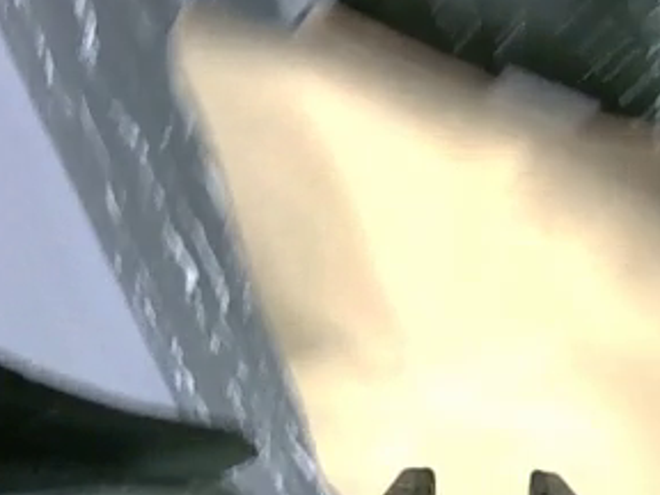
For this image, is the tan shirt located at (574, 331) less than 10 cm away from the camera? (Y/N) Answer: N
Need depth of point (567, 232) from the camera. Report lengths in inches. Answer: 7.0 in
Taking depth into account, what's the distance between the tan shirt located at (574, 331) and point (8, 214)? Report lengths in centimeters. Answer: 68.1 cm
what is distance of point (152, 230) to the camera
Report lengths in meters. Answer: 0.606 m
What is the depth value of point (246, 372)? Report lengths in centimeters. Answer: 57.0 cm
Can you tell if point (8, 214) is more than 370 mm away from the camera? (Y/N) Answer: Y
